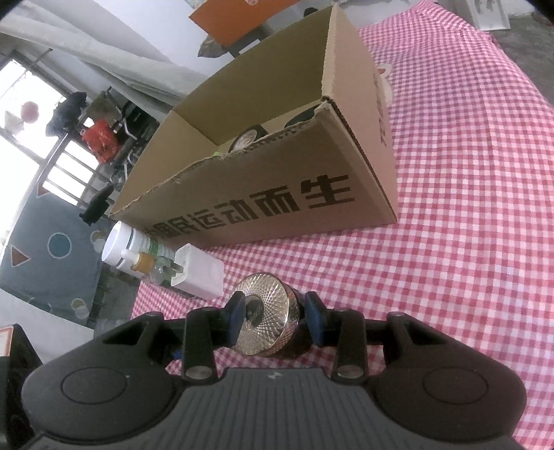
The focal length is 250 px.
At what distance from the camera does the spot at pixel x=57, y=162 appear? About 1.55m.
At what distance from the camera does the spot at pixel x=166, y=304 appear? About 0.31m.
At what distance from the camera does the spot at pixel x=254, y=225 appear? About 0.22m.
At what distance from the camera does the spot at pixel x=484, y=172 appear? About 0.14m.
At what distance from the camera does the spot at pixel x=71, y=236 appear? About 1.61m.
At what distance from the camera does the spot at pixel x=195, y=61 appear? About 1.10m.
